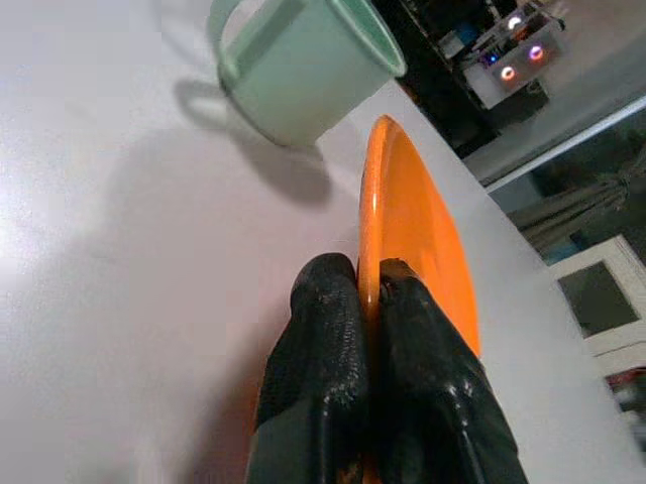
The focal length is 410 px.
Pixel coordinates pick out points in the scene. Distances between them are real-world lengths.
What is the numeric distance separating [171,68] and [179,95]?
0.018 meters

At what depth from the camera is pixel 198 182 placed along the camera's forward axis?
0.186 meters

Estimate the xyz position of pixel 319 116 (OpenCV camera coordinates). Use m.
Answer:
(-0.004, -0.074, 0.243)

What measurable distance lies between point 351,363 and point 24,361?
9.1 centimetres

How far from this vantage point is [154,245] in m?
0.151

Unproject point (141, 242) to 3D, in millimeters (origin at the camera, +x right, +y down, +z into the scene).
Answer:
(-66, 1, 147)

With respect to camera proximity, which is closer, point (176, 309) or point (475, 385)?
point (475, 385)

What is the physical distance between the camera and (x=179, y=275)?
0.152m

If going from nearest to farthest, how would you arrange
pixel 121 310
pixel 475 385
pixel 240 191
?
1. pixel 475 385
2. pixel 121 310
3. pixel 240 191

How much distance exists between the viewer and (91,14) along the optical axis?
18.7 cm

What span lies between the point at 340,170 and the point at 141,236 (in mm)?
179

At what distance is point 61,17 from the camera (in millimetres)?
172

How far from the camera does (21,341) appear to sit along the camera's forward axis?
105 mm

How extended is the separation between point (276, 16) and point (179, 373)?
17.9cm

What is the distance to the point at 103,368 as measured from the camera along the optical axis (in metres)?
0.116

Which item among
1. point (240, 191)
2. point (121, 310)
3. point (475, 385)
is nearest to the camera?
point (475, 385)

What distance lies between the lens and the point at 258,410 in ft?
0.212

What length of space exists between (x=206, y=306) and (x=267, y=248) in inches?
2.07

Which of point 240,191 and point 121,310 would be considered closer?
point 121,310

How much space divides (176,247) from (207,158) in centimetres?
5.9

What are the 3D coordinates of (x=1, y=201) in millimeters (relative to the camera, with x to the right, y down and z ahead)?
(-95, -12, 119)

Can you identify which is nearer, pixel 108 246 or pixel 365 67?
pixel 108 246

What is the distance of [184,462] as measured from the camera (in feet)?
0.397
